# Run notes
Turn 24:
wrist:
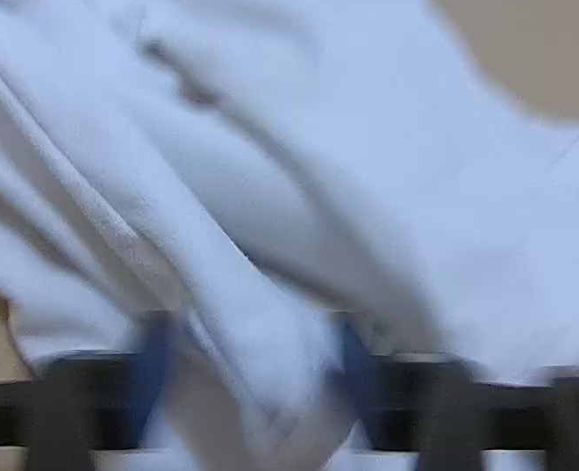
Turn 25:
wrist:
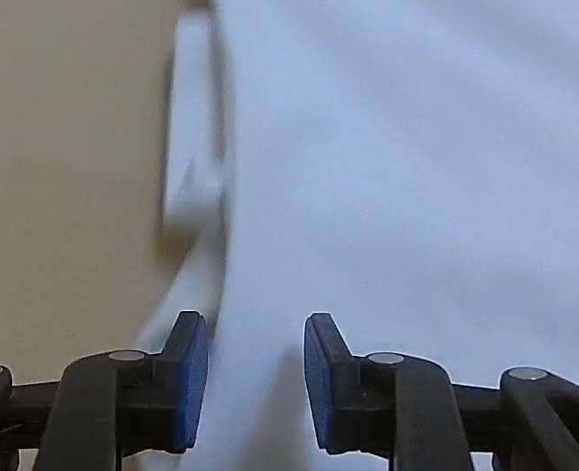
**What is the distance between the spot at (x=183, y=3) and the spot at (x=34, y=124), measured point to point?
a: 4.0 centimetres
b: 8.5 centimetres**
b

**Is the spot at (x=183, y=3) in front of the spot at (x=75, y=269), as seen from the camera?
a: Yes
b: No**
b

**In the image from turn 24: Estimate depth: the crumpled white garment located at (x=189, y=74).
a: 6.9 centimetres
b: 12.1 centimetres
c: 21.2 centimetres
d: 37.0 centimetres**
c

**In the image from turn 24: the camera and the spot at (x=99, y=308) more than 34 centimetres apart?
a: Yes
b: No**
b

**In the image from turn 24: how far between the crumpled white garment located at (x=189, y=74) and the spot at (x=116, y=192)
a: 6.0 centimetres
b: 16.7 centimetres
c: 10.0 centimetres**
a

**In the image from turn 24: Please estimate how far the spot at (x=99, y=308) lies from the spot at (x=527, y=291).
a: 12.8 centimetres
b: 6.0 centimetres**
a

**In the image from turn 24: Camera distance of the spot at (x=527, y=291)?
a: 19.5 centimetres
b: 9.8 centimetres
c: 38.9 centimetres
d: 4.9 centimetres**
a

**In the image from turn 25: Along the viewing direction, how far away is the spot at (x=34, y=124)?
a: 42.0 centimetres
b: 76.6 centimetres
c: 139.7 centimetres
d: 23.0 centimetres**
d

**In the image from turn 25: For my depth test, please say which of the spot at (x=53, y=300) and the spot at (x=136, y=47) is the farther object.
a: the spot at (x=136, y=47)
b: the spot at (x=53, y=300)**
a

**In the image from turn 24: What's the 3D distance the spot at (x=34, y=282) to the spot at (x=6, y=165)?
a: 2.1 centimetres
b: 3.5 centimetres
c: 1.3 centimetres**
b

